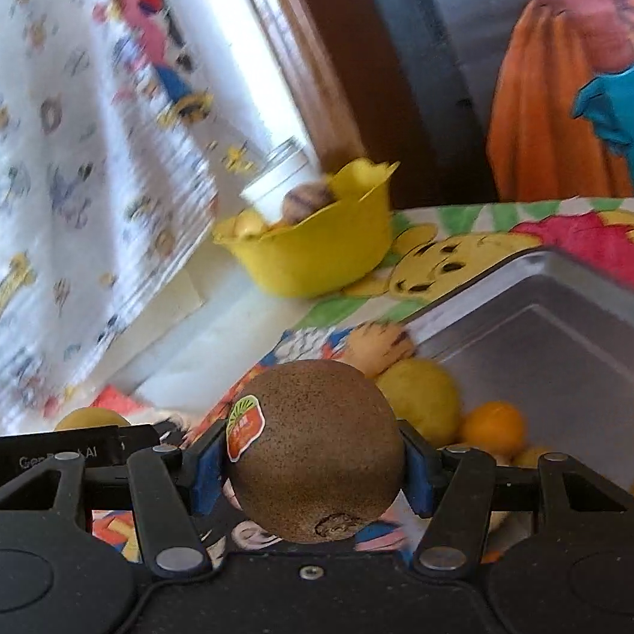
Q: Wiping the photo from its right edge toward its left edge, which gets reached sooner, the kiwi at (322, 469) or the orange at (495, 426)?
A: the orange
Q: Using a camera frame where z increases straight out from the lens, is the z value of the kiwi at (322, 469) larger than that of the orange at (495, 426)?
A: no
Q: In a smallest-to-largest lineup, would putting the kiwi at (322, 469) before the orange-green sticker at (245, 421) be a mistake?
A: yes
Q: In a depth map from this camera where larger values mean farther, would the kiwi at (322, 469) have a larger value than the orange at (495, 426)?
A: no
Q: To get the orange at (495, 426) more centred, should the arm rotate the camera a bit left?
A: no
